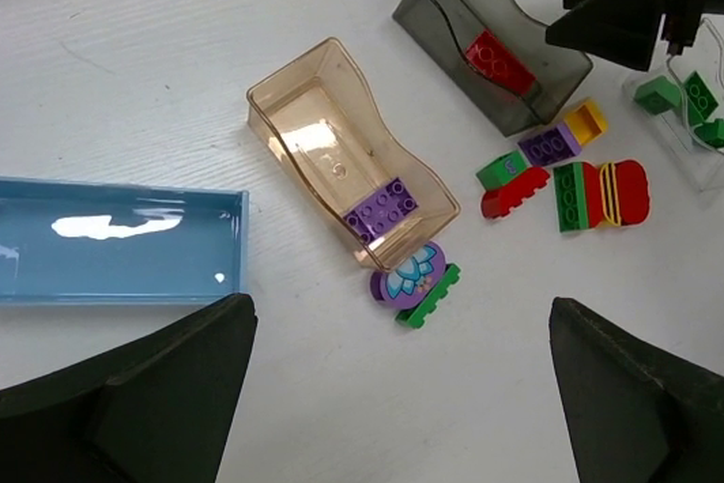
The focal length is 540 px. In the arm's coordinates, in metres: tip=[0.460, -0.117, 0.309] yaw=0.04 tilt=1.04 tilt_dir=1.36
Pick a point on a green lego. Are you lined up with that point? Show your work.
Green lego: at (502, 169)
Going straight down, the gripper lands at: (273, 305)
Gap right in the image ≈ 0.187 m
Gap up in the image ≈ 0.119 m
Image right, in the arm's axes = (cos(yaw), sin(yaw)) = (cos(0.04), sin(0.04)) = (0.999, 0.040)
Image up, in the arm's axes = (-sin(yaw), cos(yaw)) = (-0.040, 0.999)
Move = gap right × image right + gap up × image up = 0.187 × (0.999, 0.040) + 0.119 × (-0.040, 0.999) = (0.182, 0.126) m
New position = tip + move = (0.460, -0.117) + (0.182, 0.126) = (0.642, 0.009) m
Length of the move = √(0.182² + 0.126²) = 0.221 m
Lined up (within 0.02 m)? 0.221 ≥ 0.02, so no
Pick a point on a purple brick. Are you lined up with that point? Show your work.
Purple brick: at (391, 203)
Going straight down, the gripper lands at: (273, 305)
Gap right in the image ≈ 0.088 m
Gap up in the image ≈ 0.084 m
Image right, in the arm's axes = (cos(yaw), sin(yaw)) = (cos(0.04), sin(0.04)) = (0.999, 0.040)
Image up, in the arm's axes = (-sin(yaw), cos(yaw)) = (-0.040, 0.999)
Move = gap right × image right + gap up × image up = 0.088 × (0.999, 0.040) + 0.084 × (-0.040, 0.999) = (0.085, 0.087) m
New position = tip + move = (0.460, -0.117) + (0.085, 0.087) = (0.545, -0.030) m
Length of the move = √(0.085² + 0.087²) = 0.122 m
Lined up (within 0.02 m)? 0.122 ≥ 0.02, so no
